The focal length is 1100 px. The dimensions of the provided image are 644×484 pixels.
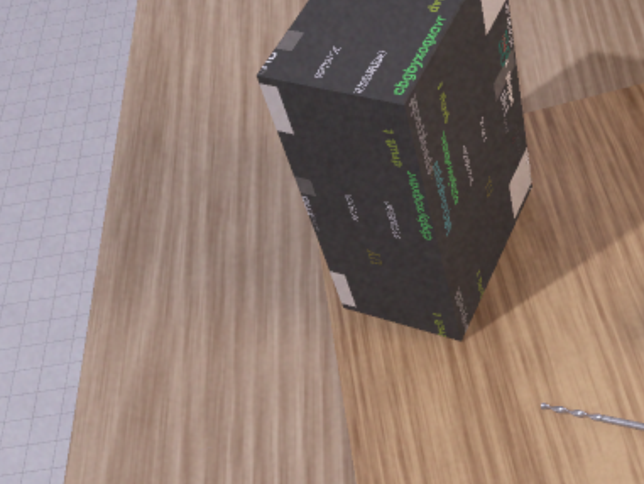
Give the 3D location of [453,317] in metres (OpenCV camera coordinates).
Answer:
(0.062, 0.035, 0.509)

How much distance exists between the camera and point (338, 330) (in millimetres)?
546

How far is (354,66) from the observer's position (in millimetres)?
418

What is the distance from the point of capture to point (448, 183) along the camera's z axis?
460 mm

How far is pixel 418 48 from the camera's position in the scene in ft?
1.366

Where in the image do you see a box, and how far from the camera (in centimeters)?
(406,122), 40.8 centimeters

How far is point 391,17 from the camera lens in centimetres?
43.1

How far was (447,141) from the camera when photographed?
1.467ft

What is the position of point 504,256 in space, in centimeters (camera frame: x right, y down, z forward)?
(9.2, 0.7, 55.0)

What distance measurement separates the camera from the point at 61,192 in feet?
6.202

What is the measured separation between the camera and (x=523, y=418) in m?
0.493
